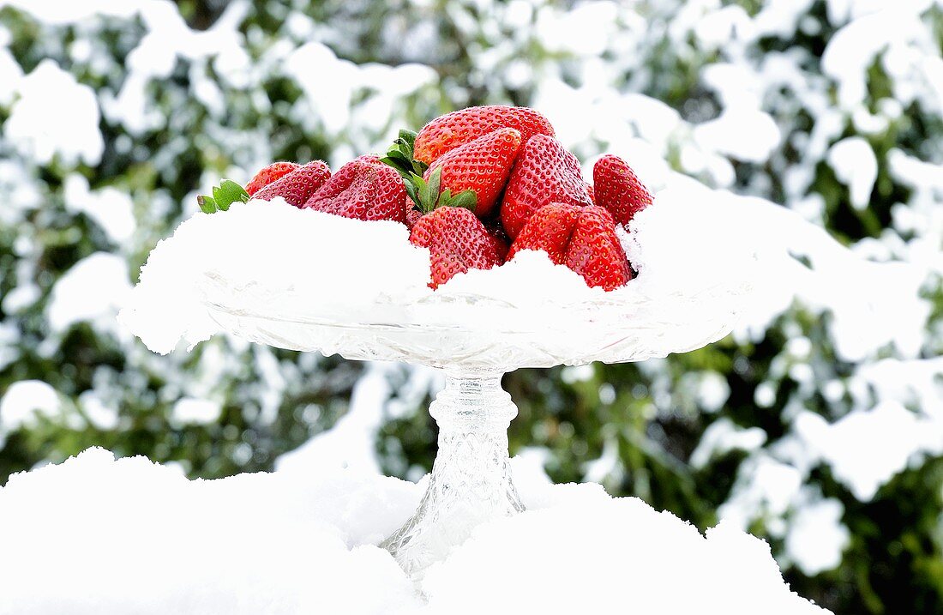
Along its longest axis, how long is the glass pedestal stem at [461, 473] (m)? Round it.
0.08 m

larger object among the pile of strawberries at [475, 195] and the red strawberry at [475, 129]?
the pile of strawberries

How far from the camera would you say the red strawberry at [475, 129] is (m)? Round it.
0.55 m

